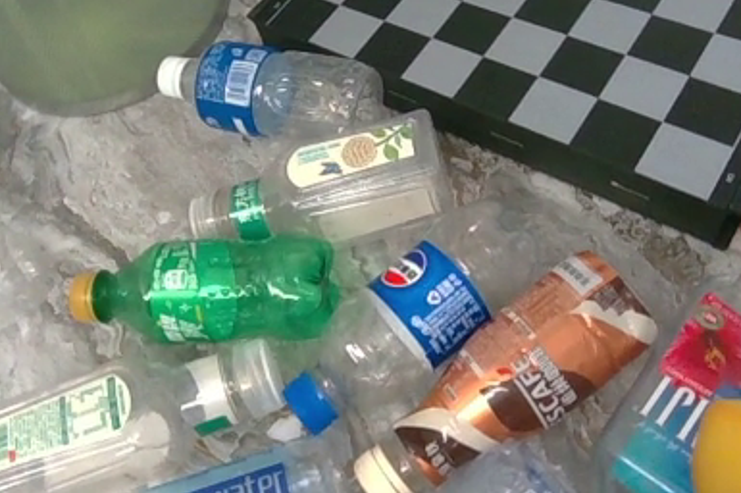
Best lateral move for the gripper to clear the blue label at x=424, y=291: left.
As viewed by the camera, the gripper fingers sit, relative to the green bottle, on the right.
